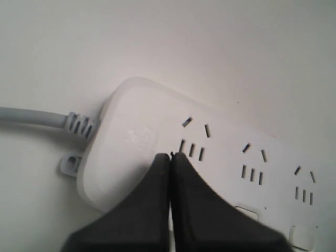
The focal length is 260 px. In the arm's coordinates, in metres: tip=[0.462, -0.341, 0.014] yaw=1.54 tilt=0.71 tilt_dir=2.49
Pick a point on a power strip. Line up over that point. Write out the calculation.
Power strip: at (132, 132)
Spot straight below the gripper: (137, 179)
Gap right in the image ≈ -0.012 m
Gap up in the image ≈ 0.026 m
Image right, in the arm's axes = (cos(yaw), sin(yaw)) = (cos(1.54), sin(1.54)) = (0.031, 1.000)
Image up, in the arm's axes = (-sin(yaw), cos(yaw)) = (-1.000, 0.031)
Move = gap right × image right + gap up × image up = -0.012 × (0.031, 1.000) + 0.026 × (-1.000, 0.031) = (-0.026, -0.011) m
Goal = tip + move = (0.462, -0.341) + (-0.026, -0.011) = (0.436, -0.352) m
Length of the move = √((-0.026)² + (-0.011)²) = 0.028 m
Lined up already (within 0.02 m)? 0.028 ≥ 0.02, so no
